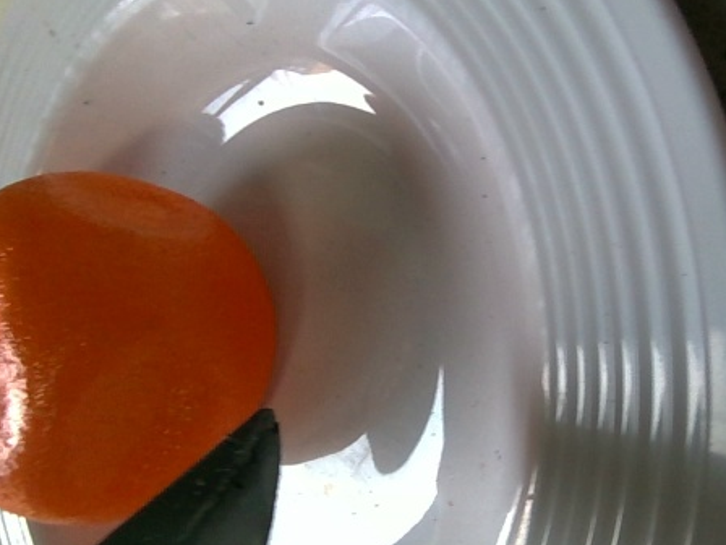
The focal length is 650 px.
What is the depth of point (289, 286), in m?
0.147
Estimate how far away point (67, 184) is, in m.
0.126
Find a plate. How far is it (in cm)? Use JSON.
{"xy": [441, 101], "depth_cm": 10.5}
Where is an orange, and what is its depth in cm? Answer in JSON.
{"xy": [109, 310], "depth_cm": 11.2}
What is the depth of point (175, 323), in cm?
11.9
